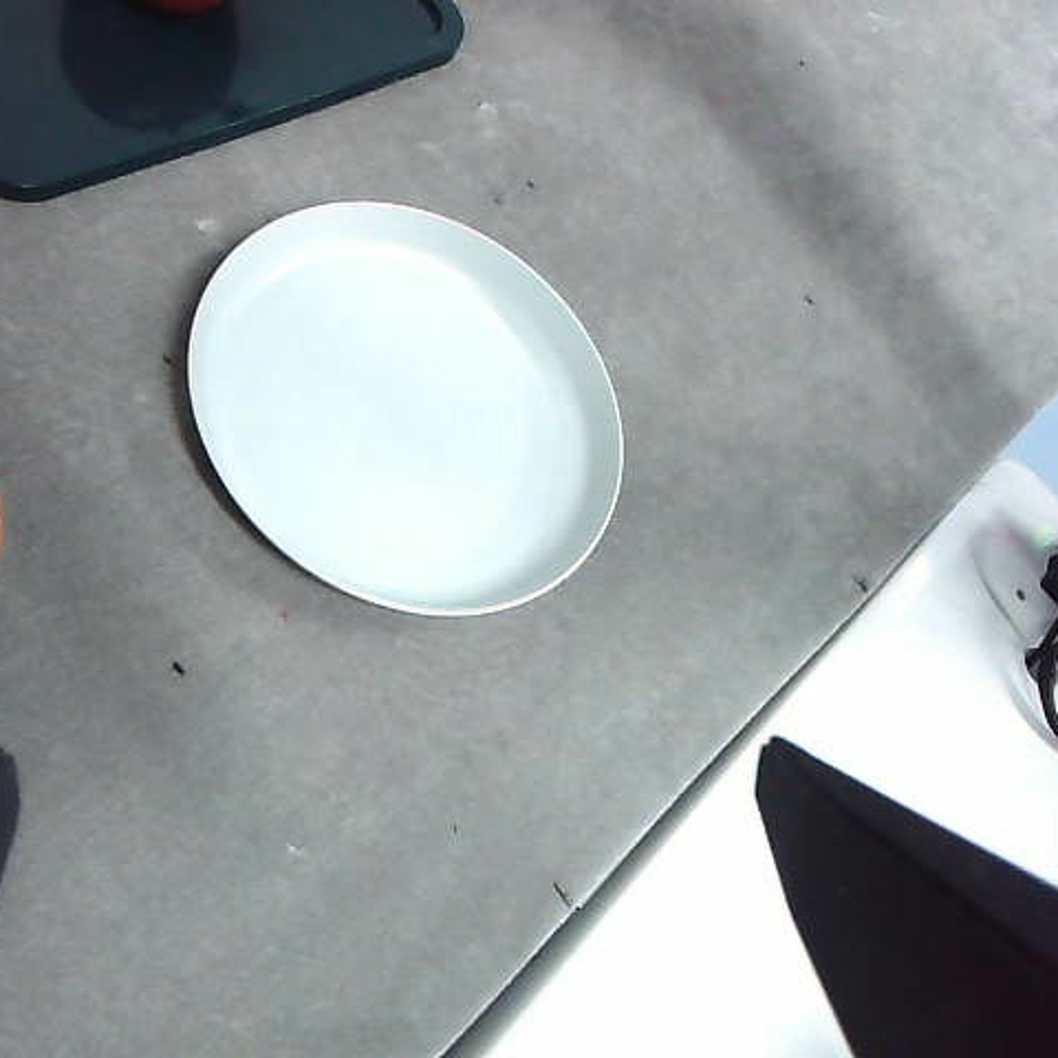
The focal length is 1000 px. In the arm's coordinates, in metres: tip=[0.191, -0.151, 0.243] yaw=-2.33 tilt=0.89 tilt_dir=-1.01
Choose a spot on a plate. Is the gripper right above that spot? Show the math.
Plate: pixel (402, 402)
Where the gripper would land: (183, 956)
Error right in the image ≈ 0.069 m
Error up in the image ≈ 0.214 m
Image right, in the arm's axes = (cos(yaw), sin(yaw)) = (cos(-2.33), sin(-2.33)) = (-0.688, -0.725)
Image up, in the arm's axes = (-sin(yaw), cos(yaw)) = (0.725, -0.688)
Move = error right * image right + error up * image up = 0.069 * (-0.688, -0.725) + 0.214 * (0.725, -0.688) = (0.108, -0.197) m
Goal = tip + move = (0.191, -0.151) + (0.108, -0.197) = (0.299, -0.348) m
Distance to move = sqrt(0.108^2 + (-0.197)^2) = 0.225 m
Lined up (within 0.02 m)? 0.225 >= 0.02, so no
